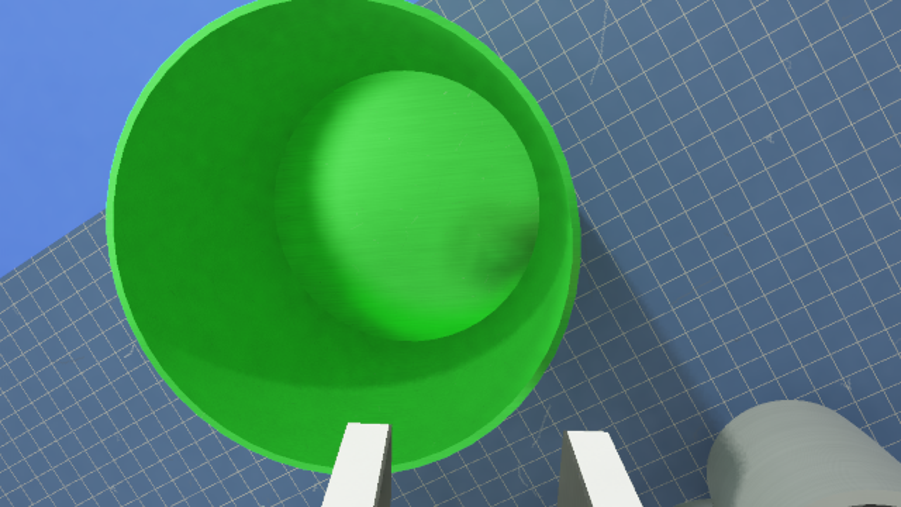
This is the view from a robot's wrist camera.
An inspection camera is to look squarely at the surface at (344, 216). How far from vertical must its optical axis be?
Approx. 0 deg
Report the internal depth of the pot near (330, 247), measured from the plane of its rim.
Approx. 93 mm
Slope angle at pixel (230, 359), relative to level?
Approx. 87 deg
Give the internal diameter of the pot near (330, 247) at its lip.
Approx. 137 mm
